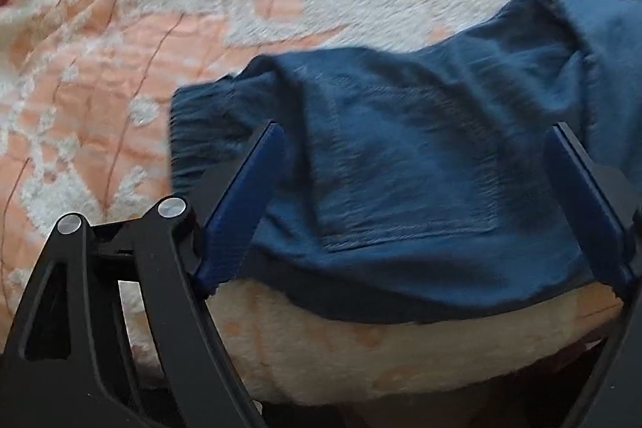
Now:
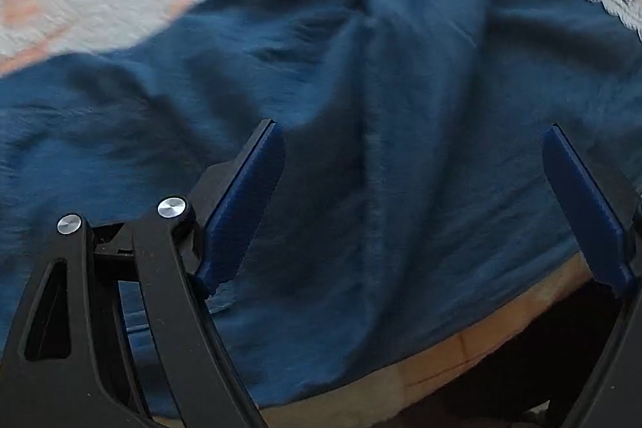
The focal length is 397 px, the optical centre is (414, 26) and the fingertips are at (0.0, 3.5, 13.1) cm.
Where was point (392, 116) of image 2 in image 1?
[603, 117]
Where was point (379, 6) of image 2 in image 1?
[593, 49]
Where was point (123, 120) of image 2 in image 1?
[422, 99]
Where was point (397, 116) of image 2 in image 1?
[606, 118]
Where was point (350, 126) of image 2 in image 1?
[578, 121]
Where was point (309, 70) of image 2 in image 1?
[550, 84]
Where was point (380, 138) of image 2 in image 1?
[597, 128]
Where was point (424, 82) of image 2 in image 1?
[619, 99]
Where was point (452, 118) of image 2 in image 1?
[634, 125]
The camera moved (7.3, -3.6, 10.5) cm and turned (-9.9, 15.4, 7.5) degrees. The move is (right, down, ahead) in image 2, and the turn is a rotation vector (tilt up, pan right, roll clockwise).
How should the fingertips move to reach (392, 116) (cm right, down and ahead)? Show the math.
In image 1: (603, 117)
Lens distortion: too large to triangulate
Estimated depth ≈ 17.8 cm
Right of the camera = (x − centre x) × depth / focal length = (392 − 414) × 17.8 / 397 = -1.0 cm
Down from the camera = (y − centre y) × depth / focal length = (116 − 26) × 17.8 / 397 = 4.0 cm
From the fingertips = (right, down, depth) − fingertips = (-1.0, 4.0, 17.8) − (0.0, 3.5, 13.1) = (-1.0, 0.5, 4.7) cm
Between the fingers? no
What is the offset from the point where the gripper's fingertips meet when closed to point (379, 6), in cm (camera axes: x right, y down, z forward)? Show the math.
In image 1: (593, 49)
Lens distortion: too large to triangulate
Estimated depth ≈ 20.5 cm
Right of the camera = (x − centre x) × depth / focal length = (379 − 414) × 20.5 / 397 = -1.8 cm
Down from the camera = (y − centre y) × depth / focal length = (6 − 26) × 20.5 / 397 = -1.0 cm
From the fingertips = (right, down, depth) − fingertips = (-1.8, -1.0, 20.5) − (0.0, 3.5, 13.1) = (-1.8, -4.5, 7.4) cm
Between the fingers? no
